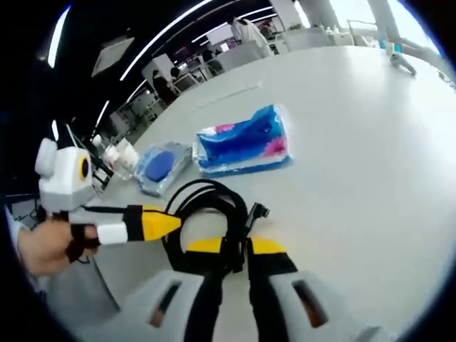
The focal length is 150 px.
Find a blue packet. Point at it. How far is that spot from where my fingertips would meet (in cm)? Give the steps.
Where the fingertips would meet: at (246, 232), depth ~ 12.8 cm
Blue packet: at (243, 142), depth ~ 19.8 cm
Forward = object depth - fingertip depth = 19.8 - 12.8 = 7.0 cm
Right of the fingertips ~ 0.2 cm
Down from the fingertips ~ -9.4 cm
Distance = sqrt(forward**2 + right**2 + down**2) = sqrt(7.0**2 + 0.2**2 + (-9.4)**2) = 11.7 cm
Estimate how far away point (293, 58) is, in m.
0.478
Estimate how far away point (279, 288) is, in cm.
4.7
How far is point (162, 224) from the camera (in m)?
0.137
